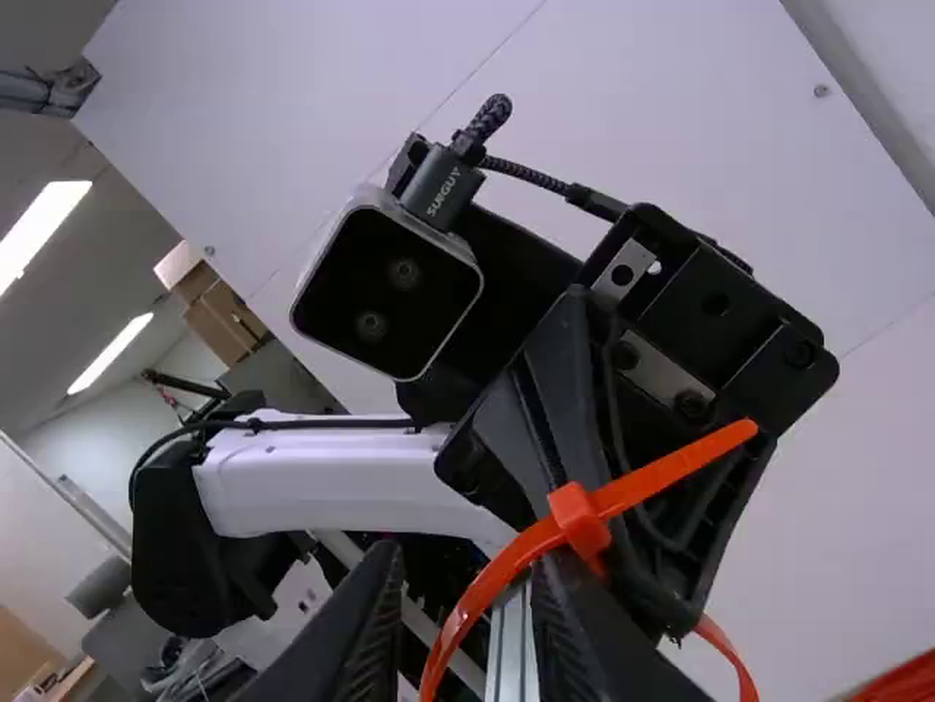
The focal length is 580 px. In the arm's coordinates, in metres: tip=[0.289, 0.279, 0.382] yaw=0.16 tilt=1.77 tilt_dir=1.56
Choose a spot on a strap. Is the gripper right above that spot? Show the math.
Strap: pixel (579, 527)
Going straight down, the gripper lands at: (484, 579)
Offset right in the image ≈ 0.019 m
Offset up in the image ≈ -0.003 m
Image right, in the arm's axes = (cos(yaw), sin(yaw)) = (cos(0.16), sin(0.16)) = (0.987, 0.159)
Image up, in the arm's axes = (-sin(yaw), cos(yaw)) = (-0.159, 0.987)
Move = offset right × image right + offset up × image up = 0.019 × (0.987, 0.159) + (-0.003) × (-0.159, 0.987) = (0.019, 0.000) m
Goal = tip + move = (0.289, 0.279) + (0.019, 0.000) = (0.308, 0.279) m
Distance to move = √(0.019² + 0.000²) = 0.019 m
Lined up (within 0.02 m)? 0.019 < 0.02, so yes
